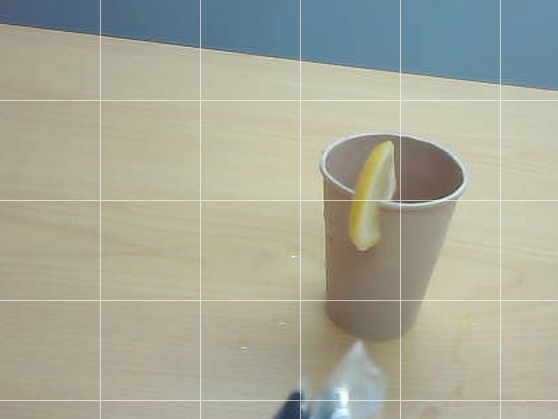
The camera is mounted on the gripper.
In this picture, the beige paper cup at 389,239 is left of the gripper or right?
right
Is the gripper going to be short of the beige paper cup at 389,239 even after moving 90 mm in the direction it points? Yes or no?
yes
